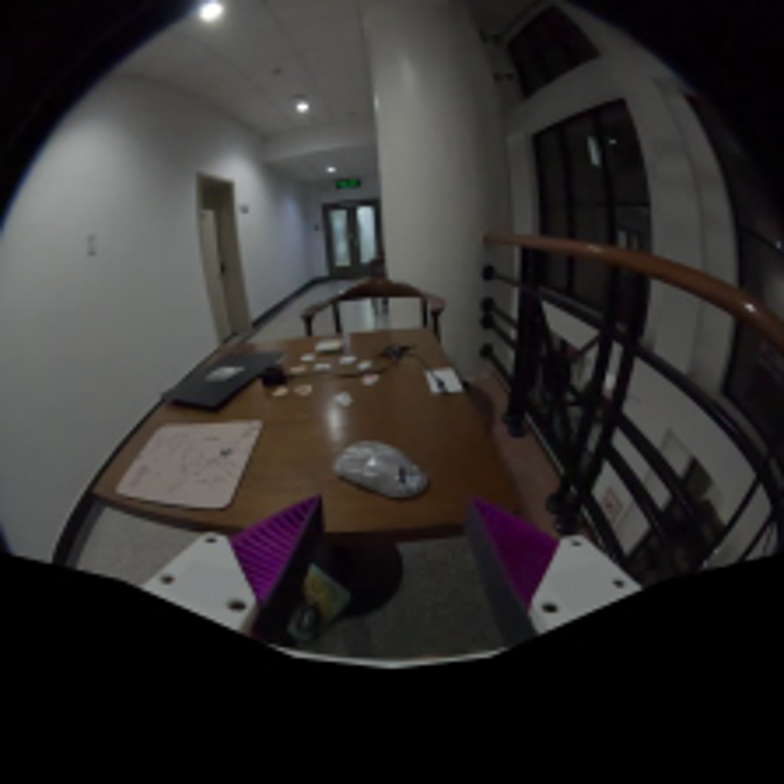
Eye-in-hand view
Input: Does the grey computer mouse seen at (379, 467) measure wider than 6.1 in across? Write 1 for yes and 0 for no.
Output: 0
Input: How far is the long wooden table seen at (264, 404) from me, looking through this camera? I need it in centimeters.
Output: approximately 58.6 cm
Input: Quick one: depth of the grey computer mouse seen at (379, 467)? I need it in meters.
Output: approximately 0.371 m
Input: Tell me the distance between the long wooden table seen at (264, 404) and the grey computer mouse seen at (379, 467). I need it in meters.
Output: approximately 0.333 m
